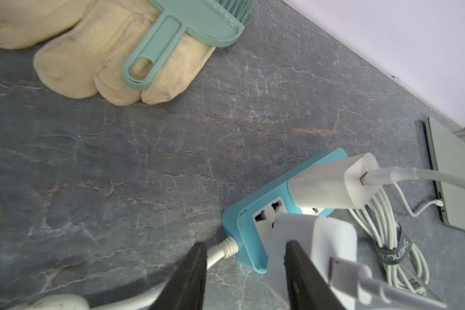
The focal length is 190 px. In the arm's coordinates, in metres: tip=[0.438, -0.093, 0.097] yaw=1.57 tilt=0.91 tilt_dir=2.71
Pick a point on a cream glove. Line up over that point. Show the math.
Cream glove: pixel (24, 13)
Where the gripper would land: (196, 236)
Offset right in the picture ~ -0.135 m
Offset up in the picture ~ 0.140 m
Picture right, in the arm's axes = (cos(yaw), sin(yaw)) = (cos(1.57), sin(1.57)) = (0.001, 1.000)
Picture up, in the arm's axes = (-sin(yaw), cos(yaw)) = (-1.000, 0.001)
Move = offset right * picture right + offset up * picture up = -0.135 * (0.001, 1.000) + 0.140 * (-1.000, 0.001) = (-0.140, -0.135) m
Goal = tip + move = (0.438, -0.093) + (-0.140, -0.135) = (0.298, -0.228) m
Distance to move = sqrt((-0.140)**2 + (-0.135)**2) = 0.194 m
Lined up before the move (within 0.02 m)? 0.194 >= 0.02, so no
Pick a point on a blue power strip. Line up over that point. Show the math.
Blue power strip: pixel (239, 224)
Where the gripper would land: (196, 236)
Offset right in the picture ~ 0.026 m
Offset up in the picture ~ 0.010 m
Picture right, in the arm's axes = (cos(yaw), sin(yaw)) = (cos(1.57), sin(1.57)) = (0.001, 1.000)
Picture up, in the arm's axes = (-sin(yaw), cos(yaw)) = (-1.000, 0.001)
Move = offset right * picture right + offset up * picture up = 0.026 * (0.001, 1.000) + 0.010 * (-1.000, 0.001) = (-0.010, 0.026) m
Goal = tip + move = (0.438, -0.093) + (-0.010, 0.026) = (0.428, -0.067) m
Distance to move = sqrt((-0.010)**2 + 0.026**2) = 0.028 m
Lined up before the move (within 0.02 m)? 0.028 >= 0.02, so no
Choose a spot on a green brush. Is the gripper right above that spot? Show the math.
Green brush: pixel (204, 4)
Where the gripper would land: (196, 236)
Offset right in the picture ~ -0.014 m (measured parallel to the ground, though from here the point appears right of the landing spot)
Offset up in the picture ~ 0.213 m
Picture right, in the arm's axes = (cos(yaw), sin(yaw)) = (cos(1.57), sin(1.57)) = (0.001, 1.000)
Picture up, in the arm's axes = (-sin(yaw), cos(yaw)) = (-1.000, 0.001)
Move = offset right * picture right + offset up * picture up = -0.014 * (0.001, 1.000) + 0.213 * (-1.000, 0.001) = (-0.213, -0.014) m
Goal = tip + move = (0.438, -0.093) + (-0.213, -0.014) = (0.225, -0.107) m
Distance to move = sqrt((-0.213)**2 + (-0.014)**2) = 0.213 m
Lined up (within 0.02 m)? 0.213 >= 0.02, so no
